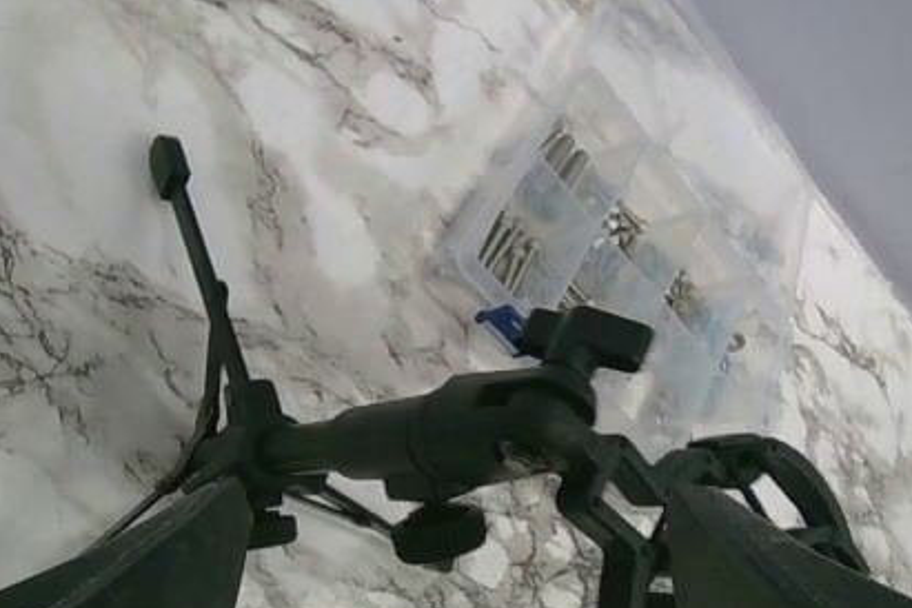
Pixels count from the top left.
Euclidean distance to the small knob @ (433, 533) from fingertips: 4 centimetres.
